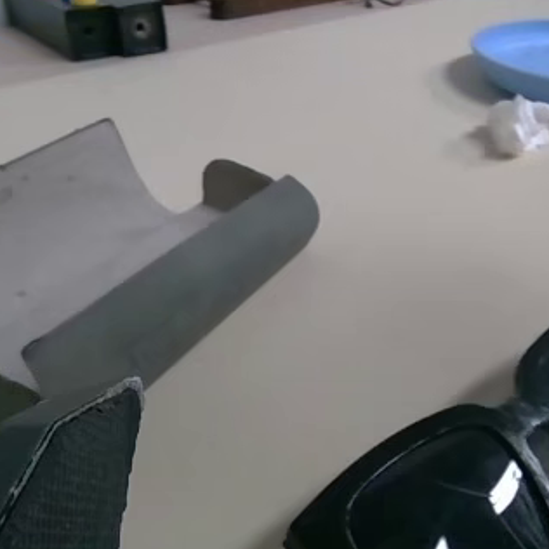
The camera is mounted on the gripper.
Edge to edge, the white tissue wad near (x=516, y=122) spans 3.2 centimeters.
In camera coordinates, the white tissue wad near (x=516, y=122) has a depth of 38.6 centimeters.
